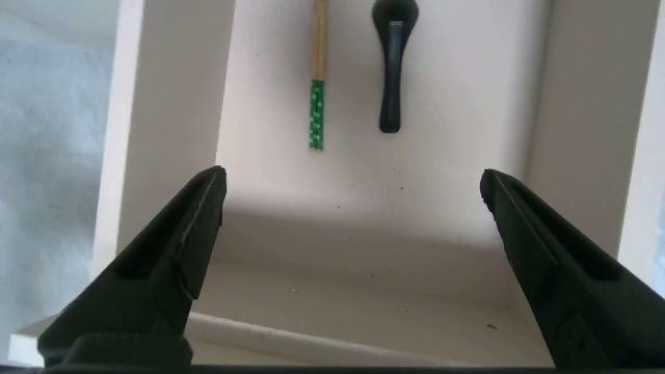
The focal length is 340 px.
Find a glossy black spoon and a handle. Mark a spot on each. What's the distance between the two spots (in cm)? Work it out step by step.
Glossy black spoon: pixel (398, 30), depth: about 33.9 cm
Handle: pixel (389, 123), depth: about 34.8 cm
Offset in the image plane: about 9.2 cm
Depth offset = 34.8 - 33.9 = 0.9 cm
Distance = sqrt(offset in the image plane^2 + depth offset^2) = sqrt(9.2^2 + 0.9^2) = 9.2 cm
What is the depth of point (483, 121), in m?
0.348
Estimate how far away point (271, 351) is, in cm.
22.7
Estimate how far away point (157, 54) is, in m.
0.251
